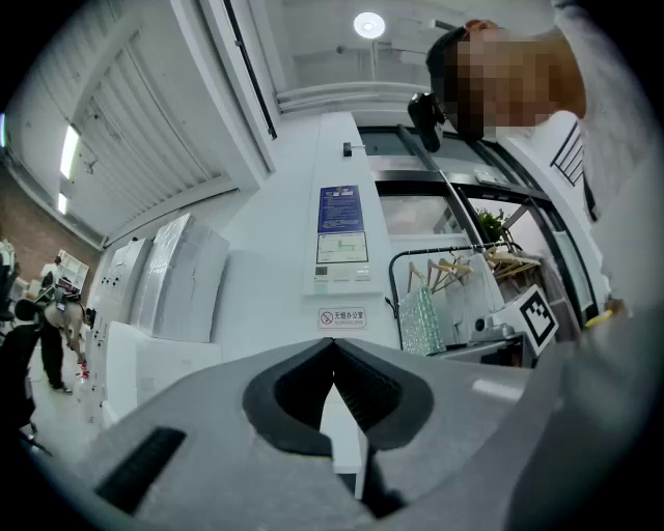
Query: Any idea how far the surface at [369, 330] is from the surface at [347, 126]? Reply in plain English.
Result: The distance of the surface at [369, 330] from the surface at [347, 126] is about 2.67 m.
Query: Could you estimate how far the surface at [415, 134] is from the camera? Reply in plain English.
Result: The surface at [415, 134] appears at a camera distance of 2.58 m.
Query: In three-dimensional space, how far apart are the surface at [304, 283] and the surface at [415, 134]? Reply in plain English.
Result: In the real scene, the surface at [304, 283] and the surface at [415, 134] are separated by 3.88 m, point to point.
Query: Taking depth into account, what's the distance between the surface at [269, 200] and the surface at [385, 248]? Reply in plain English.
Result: The estimated distance from the surface at [385, 248] to the surface at [269, 200] is 1.06 m.
